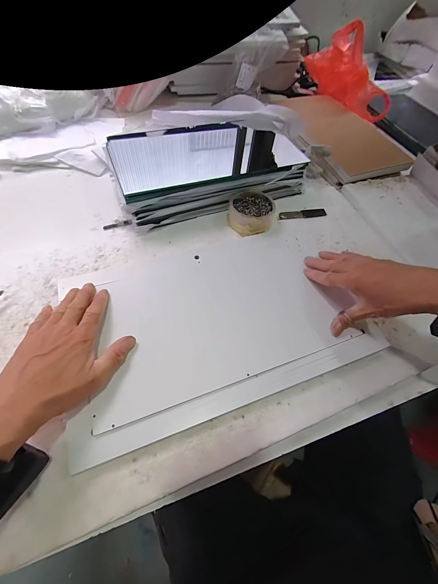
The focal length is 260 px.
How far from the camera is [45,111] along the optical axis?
0.616 meters

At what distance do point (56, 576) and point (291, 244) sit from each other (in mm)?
1188

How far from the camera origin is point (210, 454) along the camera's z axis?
29.0cm

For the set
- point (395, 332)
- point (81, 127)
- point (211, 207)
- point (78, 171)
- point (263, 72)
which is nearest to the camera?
point (395, 332)

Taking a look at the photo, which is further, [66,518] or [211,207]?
[211,207]

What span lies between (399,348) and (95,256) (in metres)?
0.501

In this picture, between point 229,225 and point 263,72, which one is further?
point 263,72

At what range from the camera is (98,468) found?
10.76 inches

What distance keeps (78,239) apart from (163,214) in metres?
0.156

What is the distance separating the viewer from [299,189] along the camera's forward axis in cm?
56.5

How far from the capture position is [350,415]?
351 millimetres

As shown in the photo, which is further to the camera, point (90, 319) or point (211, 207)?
point (211, 207)

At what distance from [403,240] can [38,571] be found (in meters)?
1.334

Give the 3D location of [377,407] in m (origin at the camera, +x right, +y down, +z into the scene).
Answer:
(0.216, 0.158, 0.352)

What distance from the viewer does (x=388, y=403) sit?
0.356 m

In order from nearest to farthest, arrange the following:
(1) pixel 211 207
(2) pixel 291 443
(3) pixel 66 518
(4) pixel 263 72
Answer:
1. (3) pixel 66 518
2. (2) pixel 291 443
3. (1) pixel 211 207
4. (4) pixel 263 72

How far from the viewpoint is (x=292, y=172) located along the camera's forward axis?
20.00 inches

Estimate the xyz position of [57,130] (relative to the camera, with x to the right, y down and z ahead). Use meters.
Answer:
(-0.402, -0.400, 0.640)

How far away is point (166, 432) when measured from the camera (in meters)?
0.296

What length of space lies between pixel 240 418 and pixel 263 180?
0.423m

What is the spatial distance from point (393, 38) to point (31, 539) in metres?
1.746

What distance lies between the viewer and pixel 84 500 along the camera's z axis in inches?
10.20

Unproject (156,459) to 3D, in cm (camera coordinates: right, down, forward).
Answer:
(-6.9, 18.5, 28.5)
